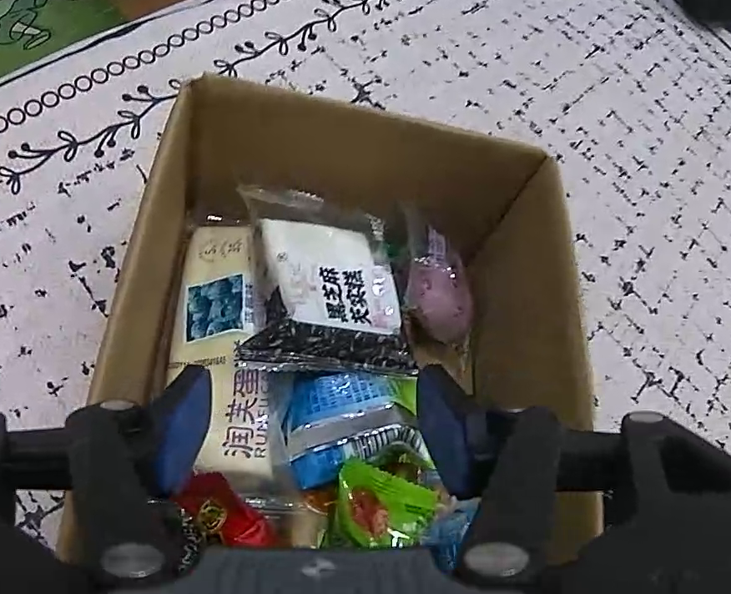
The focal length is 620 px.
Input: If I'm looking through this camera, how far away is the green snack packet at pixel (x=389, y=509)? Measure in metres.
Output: 0.203 metres.
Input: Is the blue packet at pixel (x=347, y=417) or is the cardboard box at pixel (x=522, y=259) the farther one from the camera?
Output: The cardboard box.
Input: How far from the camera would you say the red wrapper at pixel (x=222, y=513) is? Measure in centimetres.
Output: 18.5 centimetres.
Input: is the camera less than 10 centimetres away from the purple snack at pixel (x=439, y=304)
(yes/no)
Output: No.
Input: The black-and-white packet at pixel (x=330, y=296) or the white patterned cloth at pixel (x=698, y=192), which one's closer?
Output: The black-and-white packet.
